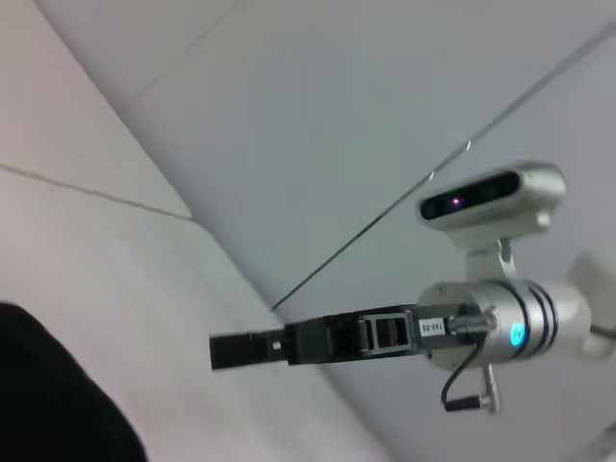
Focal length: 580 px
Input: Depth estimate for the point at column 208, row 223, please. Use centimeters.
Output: It's about 82.3 centimetres away.
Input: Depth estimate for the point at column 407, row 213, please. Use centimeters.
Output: It's about 75.7 centimetres away.
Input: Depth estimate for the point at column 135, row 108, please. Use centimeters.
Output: It's about 85.2 centimetres away.
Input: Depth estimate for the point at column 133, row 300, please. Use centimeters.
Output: It's about 48.3 centimetres away.
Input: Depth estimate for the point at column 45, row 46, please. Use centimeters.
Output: It's about 78.7 centimetres away.
